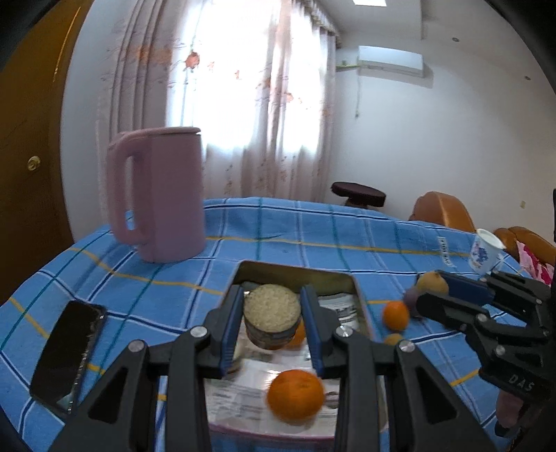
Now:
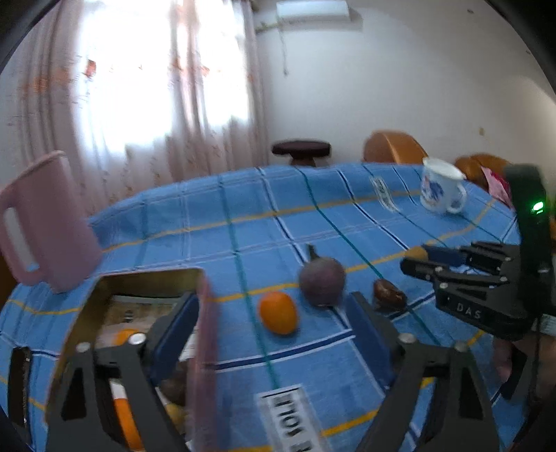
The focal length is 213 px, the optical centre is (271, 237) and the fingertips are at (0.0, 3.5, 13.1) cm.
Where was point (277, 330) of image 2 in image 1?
[395, 327]
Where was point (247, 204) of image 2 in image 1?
[352, 235]
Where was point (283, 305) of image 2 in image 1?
[401, 311]
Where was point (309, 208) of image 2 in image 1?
[395, 251]
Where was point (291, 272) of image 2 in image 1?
[391, 293]
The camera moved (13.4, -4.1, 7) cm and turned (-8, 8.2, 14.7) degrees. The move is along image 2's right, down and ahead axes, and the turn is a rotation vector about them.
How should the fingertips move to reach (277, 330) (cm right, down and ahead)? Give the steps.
Same point in image 1: (395, 327)
Lens distortion: too large to triangulate
Depth by eye ≈ 17.2 cm
Right of the camera ≈ 0.5 cm
Down from the camera ≈ 8.0 cm
From the fingertips = (right, down, depth) - fingertips = (0.5, 8.0, 17.2) - (0.0, 3.5, 13.1) = (0.5, 4.5, 4.1) cm
Would the fingertips close on that exact spot? no
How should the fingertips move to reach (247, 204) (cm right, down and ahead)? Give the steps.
Same point in image 1: (352, 235)
Lens distortion: too large to triangulate
Depth by eye ≈ 36.5 cm
Right of the camera ≈ -4.2 cm
Down from the camera ≈ -5.8 cm
From the fingertips = (right, down, depth) - fingertips = (-4.2, -5.8, 36.5) - (0.0, 3.5, 13.1) = (-4.2, -9.3, 23.4) cm
Would the fingertips close on that exact spot? no
